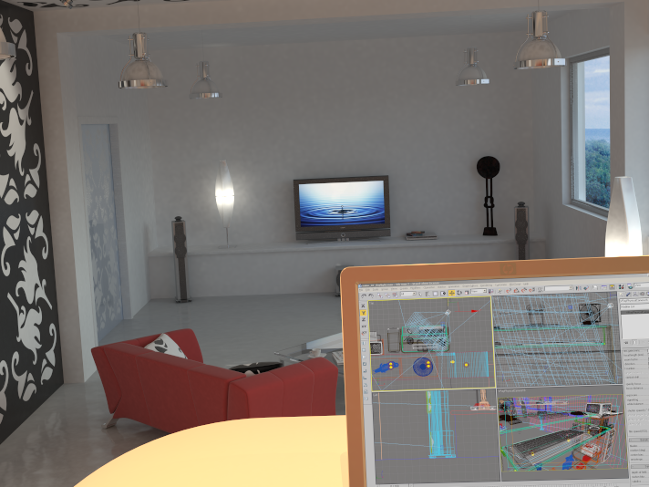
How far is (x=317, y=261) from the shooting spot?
11.3 metres

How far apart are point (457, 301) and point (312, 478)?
0.55m

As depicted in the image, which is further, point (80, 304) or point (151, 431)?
point (80, 304)

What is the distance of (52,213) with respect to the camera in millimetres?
7503

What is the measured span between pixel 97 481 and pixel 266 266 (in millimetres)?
9603

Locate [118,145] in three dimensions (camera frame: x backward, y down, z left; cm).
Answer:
(-991, -121, 255)

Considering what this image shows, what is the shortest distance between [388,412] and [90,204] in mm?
8408

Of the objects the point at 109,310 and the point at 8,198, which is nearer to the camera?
the point at 8,198

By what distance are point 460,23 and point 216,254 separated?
178 inches

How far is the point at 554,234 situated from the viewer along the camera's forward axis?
420 inches

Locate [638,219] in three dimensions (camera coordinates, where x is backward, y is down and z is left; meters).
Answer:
(-7.05, -0.21, -2.70)

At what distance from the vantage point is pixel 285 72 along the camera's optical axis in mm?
11494

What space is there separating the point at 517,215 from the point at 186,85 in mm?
4989

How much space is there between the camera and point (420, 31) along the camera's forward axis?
10702 mm

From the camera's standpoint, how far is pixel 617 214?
7.01 meters

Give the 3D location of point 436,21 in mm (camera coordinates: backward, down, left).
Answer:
(-9644, -2663, -1339)

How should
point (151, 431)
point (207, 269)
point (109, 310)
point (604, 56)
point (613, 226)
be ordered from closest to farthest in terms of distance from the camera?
point (151, 431) < point (613, 226) < point (604, 56) < point (109, 310) < point (207, 269)

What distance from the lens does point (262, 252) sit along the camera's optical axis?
1123 centimetres

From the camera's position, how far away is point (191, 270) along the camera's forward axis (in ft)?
37.2

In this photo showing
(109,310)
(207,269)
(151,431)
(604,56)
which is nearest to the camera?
(151,431)

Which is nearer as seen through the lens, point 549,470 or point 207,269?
point 549,470

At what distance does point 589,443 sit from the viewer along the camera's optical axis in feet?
3.64

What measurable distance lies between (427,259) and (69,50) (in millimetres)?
5704
